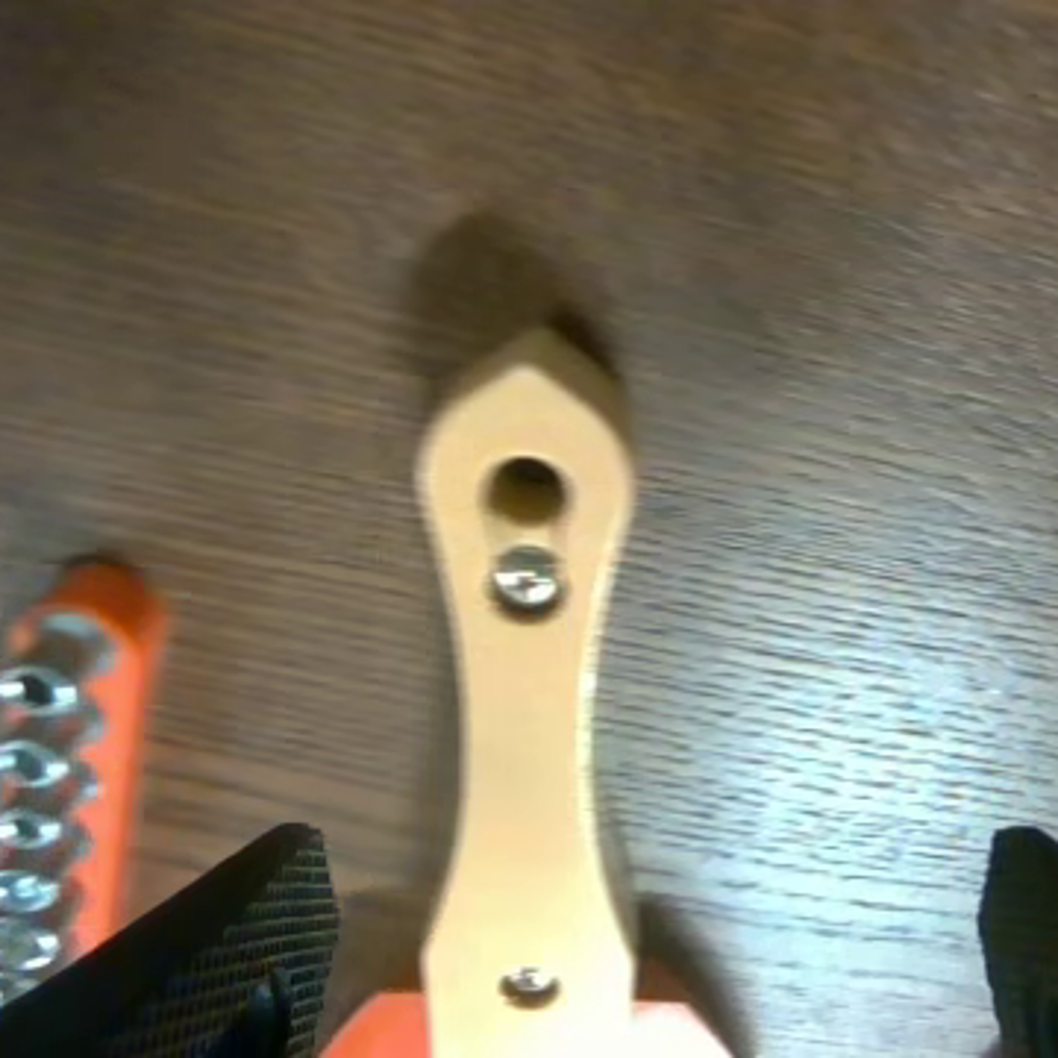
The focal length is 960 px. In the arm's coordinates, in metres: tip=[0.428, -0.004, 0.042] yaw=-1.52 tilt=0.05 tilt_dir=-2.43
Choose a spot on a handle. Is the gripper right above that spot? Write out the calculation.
Handle: pixel (521, 677)
Going straight down, the gripper lands at: (643, 608)
Error right in the image: about -0.016 m
Error up in the image: about -0.002 m
Image right, in the arm's axes = (cos(yaw), sin(yaw)) = (cos(-1.52), sin(-1.52)) = (0.051, -0.999)
Image up, in the arm's axes = (-sin(yaw), cos(yaw)) = (0.999, 0.051)
Move = error right * image right + error up * image up = -0.016 * (0.051, -0.999) + (-0.002) * (0.999, 0.051) = (-0.003, 0.016) m
New position = tip + move = (0.428, -0.004) + (-0.003, 0.016) = (0.425, 0.012) m
Length of the move = sqrt((-0.003)^2 + 0.016^2) = 0.016 m
Lined up (within 0.02 m)? 0.016 < 0.02, so yes
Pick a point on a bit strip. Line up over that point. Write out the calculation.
Bit strip: pixel (57, 794)
Going straight down, the gripper lands at: (643, 608)
Error right in the image: about -0.084 m
Error up in the image: about -0.022 m
Image right, in the arm's axes = (cos(yaw), sin(yaw)) = (cos(-1.52), sin(-1.52)) = (0.051, -0.999)
Image up, in the arm's axes = (-sin(yaw), cos(yaw)) = (0.999, 0.051)
Move = error right * image right + error up * image up = -0.084 * (0.051, -0.999) + (-0.022) * (0.999, 0.051) = (-0.026, 0.083) m
New position = tip + move = (0.428, -0.004) + (-0.026, 0.083) = (0.402, 0.079) m
Length of the move = sqrt((-0.026)^2 + 0.083^2) = 0.087 m
Lined up before the move (within 0.02 m)? 0.087 >= 0.02, so no
